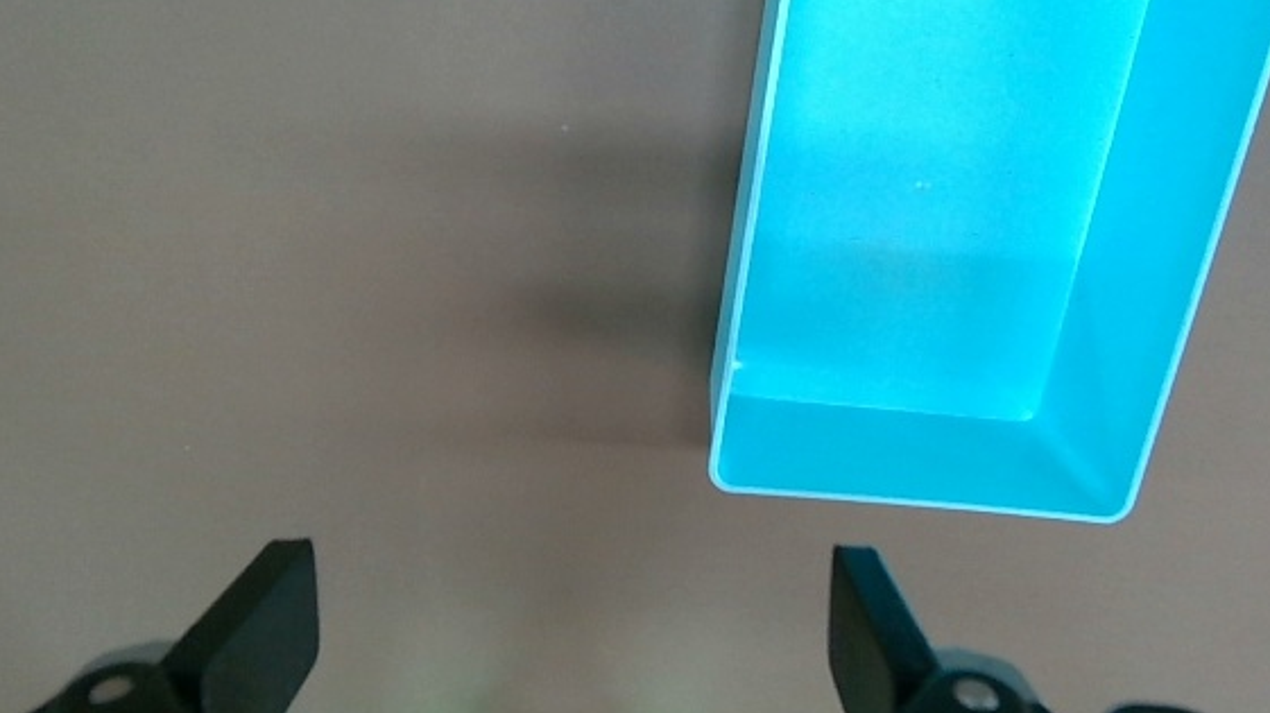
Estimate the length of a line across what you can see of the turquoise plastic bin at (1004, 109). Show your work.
Actual size: about 24.1 cm
Edges: (744, 167), (1217, 236)
Size in pixels = sqrt((1217 - 744)^2 + (236 - 167)^2) = 478 px
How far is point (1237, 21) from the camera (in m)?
0.43
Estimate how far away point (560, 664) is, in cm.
63.3
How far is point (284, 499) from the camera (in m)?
0.59
